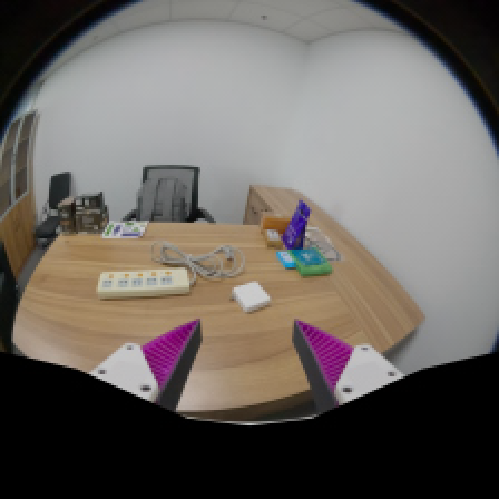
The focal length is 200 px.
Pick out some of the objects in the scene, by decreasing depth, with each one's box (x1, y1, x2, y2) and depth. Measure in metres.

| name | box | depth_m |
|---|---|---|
| wooden cabinet | [243, 185, 272, 225] | 1.445 |
| black office chair | [123, 165, 216, 223] | 1.238 |
| gray backpack | [136, 178, 187, 223] | 1.096 |
| small cardboard box | [261, 214, 292, 250] | 0.866 |
| purple package | [283, 200, 310, 250] | 0.766 |
| small blue packet | [276, 252, 296, 270] | 0.700 |
| green packet | [287, 247, 332, 276] | 0.691 |
| white cable | [151, 241, 245, 285] | 0.595 |
| white power strip | [96, 267, 189, 299] | 0.469 |

